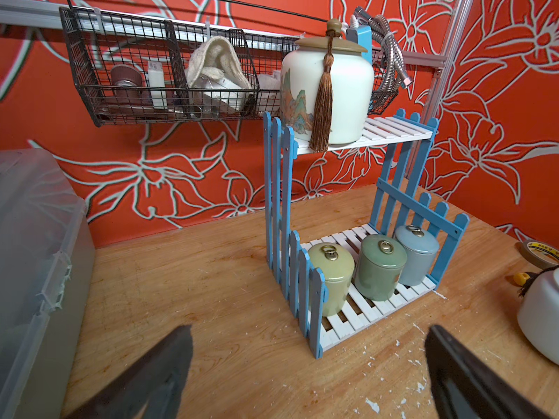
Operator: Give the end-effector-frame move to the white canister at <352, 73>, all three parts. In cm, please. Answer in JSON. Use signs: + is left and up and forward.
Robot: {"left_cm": -5.4, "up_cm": 9.0, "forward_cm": 24.9}
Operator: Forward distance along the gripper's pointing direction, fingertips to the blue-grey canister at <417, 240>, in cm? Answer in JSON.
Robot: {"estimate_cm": 29.3}
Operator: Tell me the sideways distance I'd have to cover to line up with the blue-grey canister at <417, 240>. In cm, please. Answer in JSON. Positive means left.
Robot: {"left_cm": -20.5}
